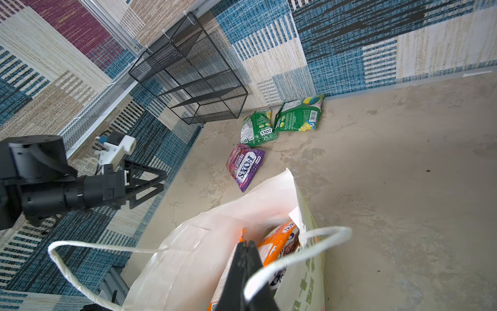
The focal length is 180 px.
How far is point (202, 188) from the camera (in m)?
0.664
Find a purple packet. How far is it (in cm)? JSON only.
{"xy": [246, 158], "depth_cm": 54.3}
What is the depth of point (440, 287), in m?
0.249
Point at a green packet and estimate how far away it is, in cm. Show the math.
Pixel: (299, 113)
Edges: (275, 118), (321, 111)
Size in pixels = √((321 - 275)² + (118 - 111)²) = 47 px
Real size ≈ 14.7 cm
Depth = focal length × real size / size in pixels = 180 × 14.7 / 47 = 56.3 cm
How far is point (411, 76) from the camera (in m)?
0.456
